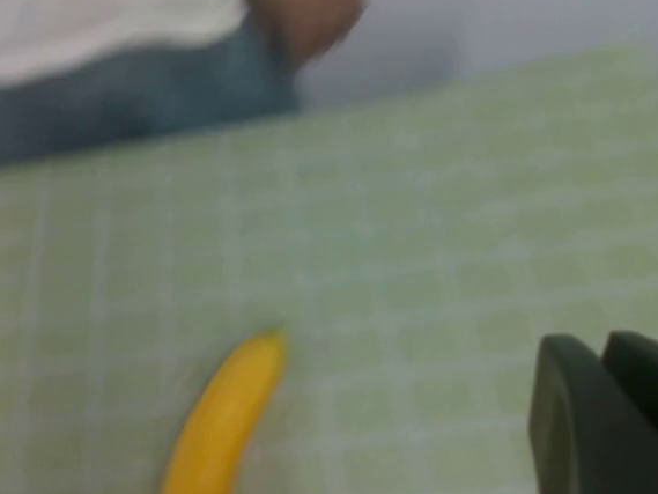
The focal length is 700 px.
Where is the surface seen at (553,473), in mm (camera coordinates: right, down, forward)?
(33, 34, 104)

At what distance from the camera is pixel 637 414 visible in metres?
0.089

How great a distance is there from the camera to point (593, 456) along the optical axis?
7.7 cm

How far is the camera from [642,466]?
75 millimetres

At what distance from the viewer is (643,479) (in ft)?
0.235

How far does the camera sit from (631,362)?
0.342 ft

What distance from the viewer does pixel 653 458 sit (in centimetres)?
7.7

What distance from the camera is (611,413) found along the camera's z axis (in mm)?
88

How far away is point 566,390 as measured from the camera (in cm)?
9.7

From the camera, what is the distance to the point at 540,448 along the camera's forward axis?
113 millimetres

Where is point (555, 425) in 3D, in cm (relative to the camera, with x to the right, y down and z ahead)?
(3.3, 2.6, 10.2)
